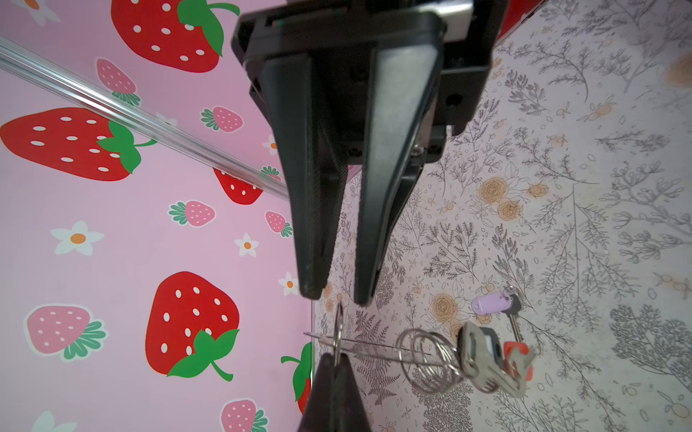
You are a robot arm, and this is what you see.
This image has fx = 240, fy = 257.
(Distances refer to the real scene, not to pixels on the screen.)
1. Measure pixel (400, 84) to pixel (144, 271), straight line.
Best guess: 56.2 cm.
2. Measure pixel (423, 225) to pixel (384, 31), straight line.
Best guess: 39.9 cm.
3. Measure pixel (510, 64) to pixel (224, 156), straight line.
Best guess: 65.5 cm.
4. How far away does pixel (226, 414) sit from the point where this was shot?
Approximately 45.1 cm.
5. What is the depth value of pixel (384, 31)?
About 7.8 cm.
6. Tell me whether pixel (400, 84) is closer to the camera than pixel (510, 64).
yep
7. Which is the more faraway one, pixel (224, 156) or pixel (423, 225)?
Pixel (224, 156).
